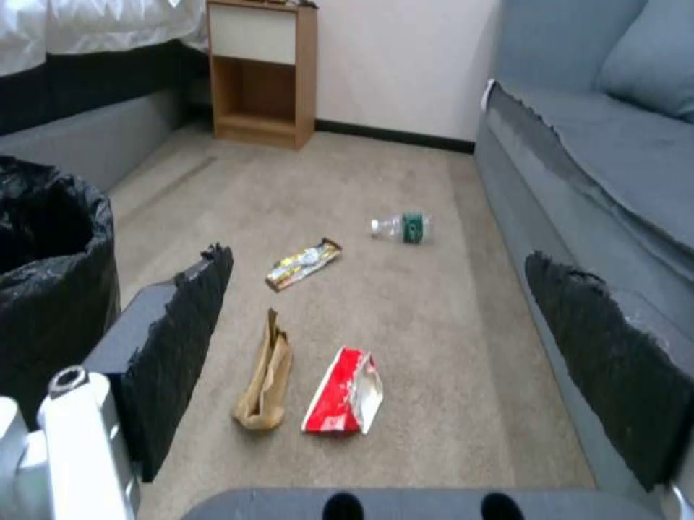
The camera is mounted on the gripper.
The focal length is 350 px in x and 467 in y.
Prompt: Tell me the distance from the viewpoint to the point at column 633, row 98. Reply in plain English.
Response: The point at column 633, row 98 lies at roughly 1.143 metres from the camera.

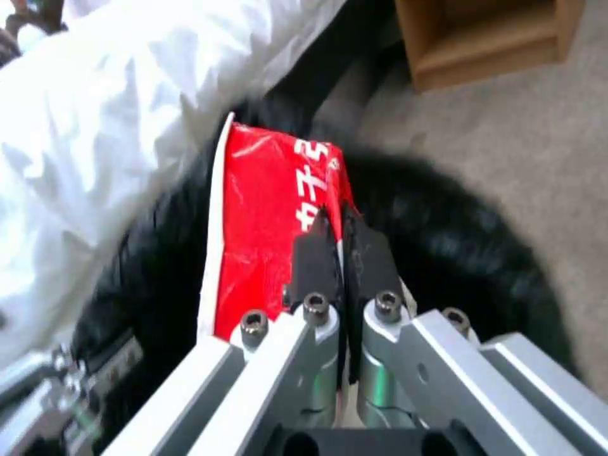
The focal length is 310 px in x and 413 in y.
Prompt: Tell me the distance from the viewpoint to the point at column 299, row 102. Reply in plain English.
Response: The point at column 299, row 102 lies at roughly 0.801 metres from the camera.

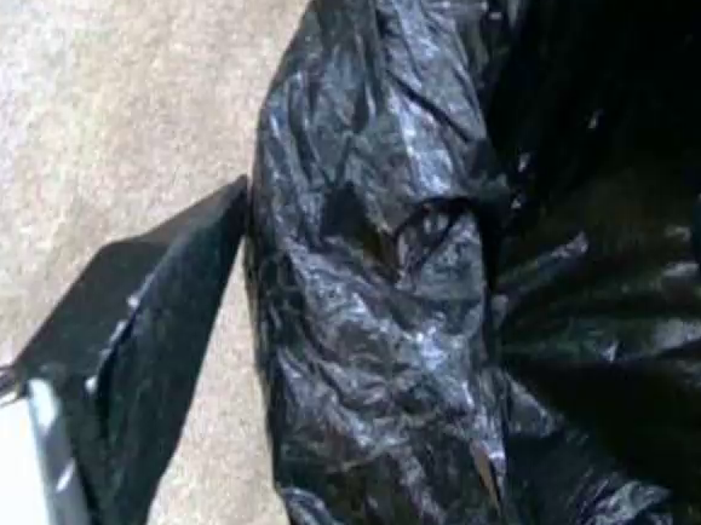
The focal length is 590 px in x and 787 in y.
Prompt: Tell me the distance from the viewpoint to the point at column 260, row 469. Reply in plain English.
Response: The point at column 260, row 469 lies at roughly 0.359 metres from the camera.

